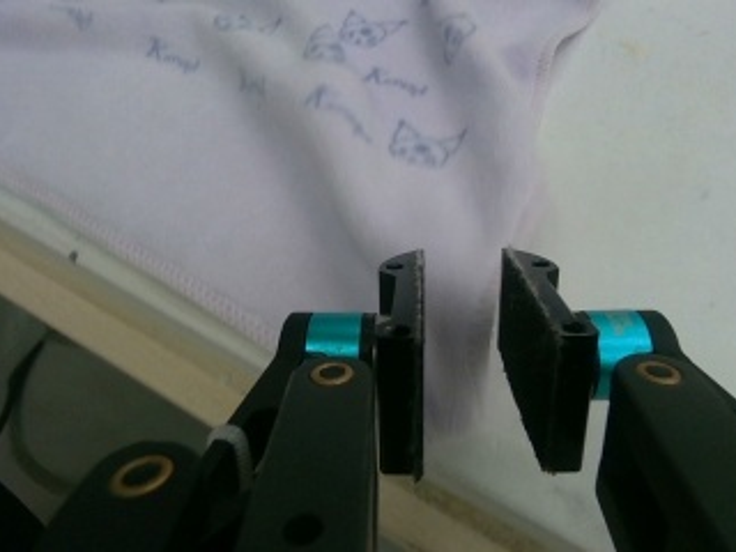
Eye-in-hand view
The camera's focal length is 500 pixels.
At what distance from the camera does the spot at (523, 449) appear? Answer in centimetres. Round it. About 11 centimetres
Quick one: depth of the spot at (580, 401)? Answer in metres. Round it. About 0.07 metres
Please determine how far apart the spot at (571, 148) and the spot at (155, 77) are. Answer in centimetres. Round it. About 17 centimetres
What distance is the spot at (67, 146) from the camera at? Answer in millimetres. About 199 millimetres
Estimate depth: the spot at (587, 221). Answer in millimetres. About 159 millimetres
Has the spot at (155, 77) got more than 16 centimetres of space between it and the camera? Yes
